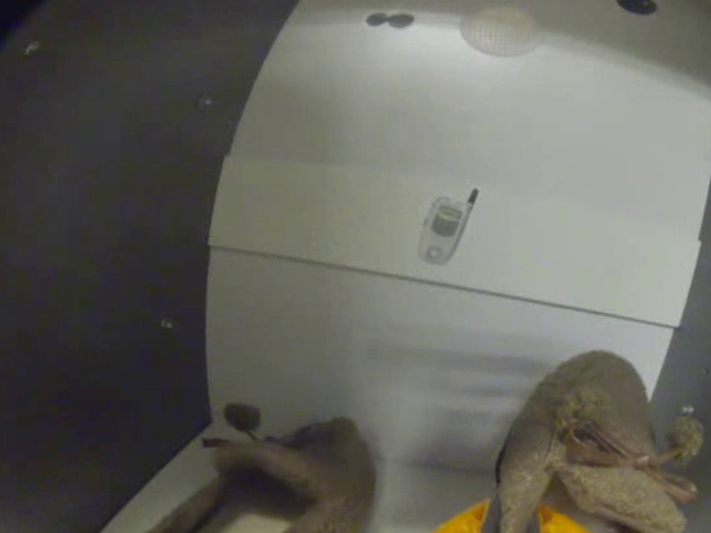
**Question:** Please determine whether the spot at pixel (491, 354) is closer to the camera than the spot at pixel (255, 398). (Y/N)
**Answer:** Y

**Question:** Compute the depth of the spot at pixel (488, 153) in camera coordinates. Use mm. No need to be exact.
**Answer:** 266 mm

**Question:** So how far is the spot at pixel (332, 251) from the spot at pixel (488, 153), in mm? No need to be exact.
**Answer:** 128 mm

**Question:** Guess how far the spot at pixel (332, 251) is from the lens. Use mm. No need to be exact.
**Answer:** 293 mm

